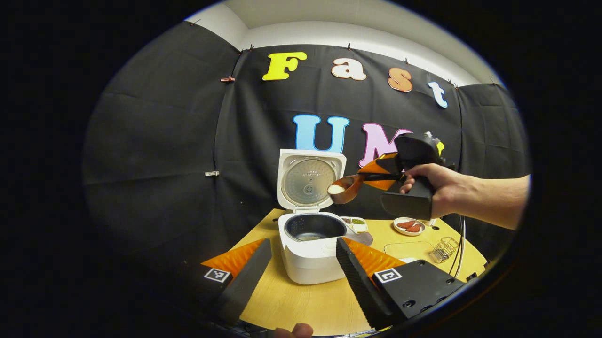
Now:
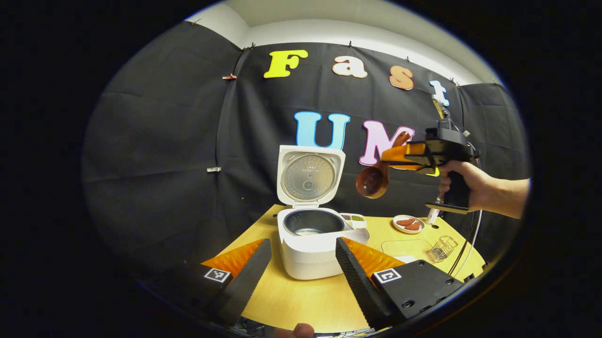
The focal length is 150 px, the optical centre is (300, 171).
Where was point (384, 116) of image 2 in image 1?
[384, 119]
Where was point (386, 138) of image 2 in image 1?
[386, 141]
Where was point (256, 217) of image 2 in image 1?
[256, 221]
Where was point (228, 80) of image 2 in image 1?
[227, 83]
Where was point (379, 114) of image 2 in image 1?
[378, 116]
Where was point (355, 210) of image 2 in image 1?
[356, 213]
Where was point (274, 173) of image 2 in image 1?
[274, 177]
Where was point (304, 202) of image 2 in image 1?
[304, 206]
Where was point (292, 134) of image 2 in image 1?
[292, 138]
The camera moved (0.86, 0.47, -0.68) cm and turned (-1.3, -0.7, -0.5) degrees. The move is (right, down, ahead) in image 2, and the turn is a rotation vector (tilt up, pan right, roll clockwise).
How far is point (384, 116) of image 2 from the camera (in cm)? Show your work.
Same point in image 1: (384, 119)
Lens distortion: too large to triangulate
Depth by eye ~ 78.0 cm
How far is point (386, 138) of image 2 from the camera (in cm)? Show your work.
Same point in image 1: (386, 141)
Lens distortion: too large to triangulate
Depth by eye ~ 79.9 cm
